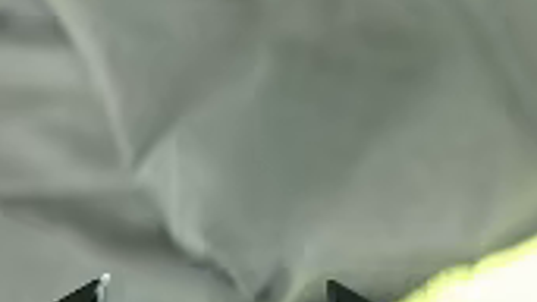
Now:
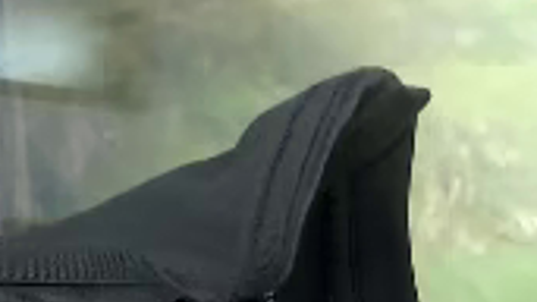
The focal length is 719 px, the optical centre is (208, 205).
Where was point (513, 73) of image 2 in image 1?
out of view
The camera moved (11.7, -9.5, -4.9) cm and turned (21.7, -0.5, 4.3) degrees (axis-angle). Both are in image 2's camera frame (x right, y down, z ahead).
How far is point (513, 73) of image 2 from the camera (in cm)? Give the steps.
Same point in image 1: out of view, so can't triangulate
Depth by eye ≈ 26.1 cm
